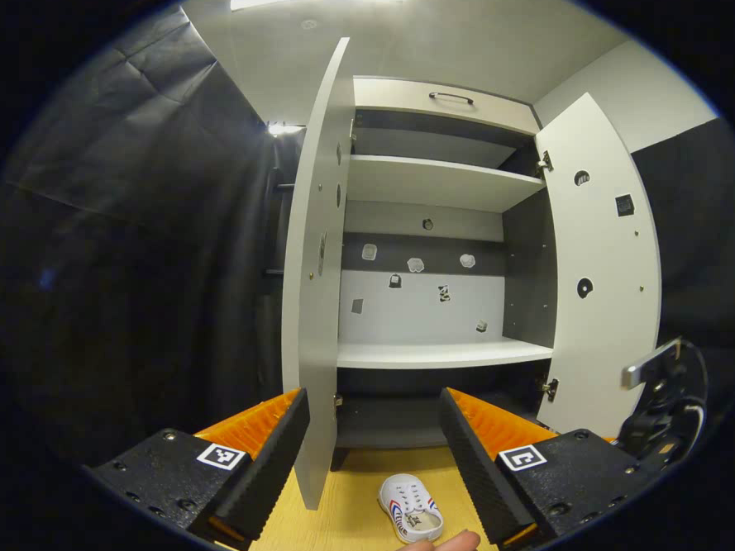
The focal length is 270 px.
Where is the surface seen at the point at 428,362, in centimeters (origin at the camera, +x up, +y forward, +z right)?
(-17.2, 42.9, 10.6)

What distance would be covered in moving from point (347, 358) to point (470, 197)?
0.54 m

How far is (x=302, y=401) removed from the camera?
0.13 m

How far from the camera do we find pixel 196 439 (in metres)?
0.07

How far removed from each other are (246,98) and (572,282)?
4.077 feet

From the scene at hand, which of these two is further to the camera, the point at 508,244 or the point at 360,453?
the point at 508,244

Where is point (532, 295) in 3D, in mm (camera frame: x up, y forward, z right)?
(-55, 548, 396)

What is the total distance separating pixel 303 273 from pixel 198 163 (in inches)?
26.56

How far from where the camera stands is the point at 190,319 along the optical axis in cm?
61.9

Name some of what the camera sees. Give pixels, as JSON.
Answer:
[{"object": "shoe", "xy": [411, 507]}]

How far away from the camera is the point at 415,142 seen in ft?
2.09

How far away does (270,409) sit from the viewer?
0.12 metres

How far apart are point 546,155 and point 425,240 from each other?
0.42m

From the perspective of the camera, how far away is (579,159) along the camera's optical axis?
0.33 meters

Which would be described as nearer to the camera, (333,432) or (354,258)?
(333,432)

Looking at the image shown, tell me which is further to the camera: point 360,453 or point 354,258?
point 354,258

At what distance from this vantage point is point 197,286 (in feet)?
2.15

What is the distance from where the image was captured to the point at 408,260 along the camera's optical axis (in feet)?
2.34
